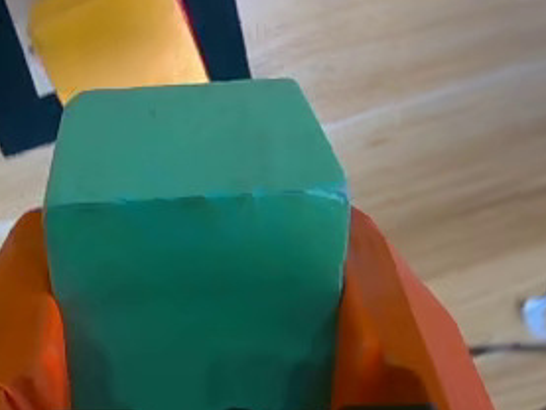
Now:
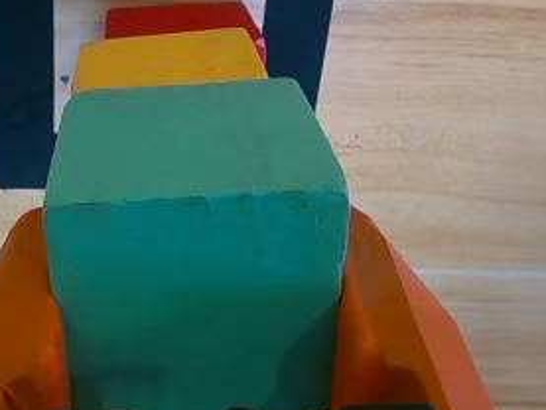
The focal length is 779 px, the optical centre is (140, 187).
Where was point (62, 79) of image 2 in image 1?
[29, 50]
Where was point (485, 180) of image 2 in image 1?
[398, 17]
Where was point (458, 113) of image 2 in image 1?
out of view
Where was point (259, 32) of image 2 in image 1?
out of view
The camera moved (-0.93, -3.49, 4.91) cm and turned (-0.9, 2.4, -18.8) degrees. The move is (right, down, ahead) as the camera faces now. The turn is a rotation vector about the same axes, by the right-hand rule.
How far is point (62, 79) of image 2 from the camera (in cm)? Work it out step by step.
Same point in image 1: (29, 50)
Lens distortion: small
Without the rotation = (29, 50) rotated by (0.9, -2.4, 18.8) degrees = (48, 3)
Parallax in y = 3 - 79 = -76 px
Pixels from centre = 3 - 187 = -184 px
Depth = (focal length × move down - pixels from centre × move ahead) / parallax = (779 × (-3.49) - (-184) × 4.91) / (-76) = (-2718.71 - (-903.44)) / (-76) = -1815.27 / (-76) = 23.9 cm
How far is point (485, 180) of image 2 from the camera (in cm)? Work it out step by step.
Same point in image 1: (398, 17)
Lens distortion: small
Without the rotation = (398, 17) rotated by (0.9, -2.4, 18.8) degrees = (406, 93)
Parallax in y = 93 - 180 = -87 px
Pixels from centre = 93 - 187 = -94 px
Depth = (focal length × move down - pixels from centre × move ahead) / parallax = (779 × (-3.49) - (-94) × 4.91) / (-87) = (-2718.71 - (-461.54)) / (-87) = -2257.17 / (-87) = 25.9 cm
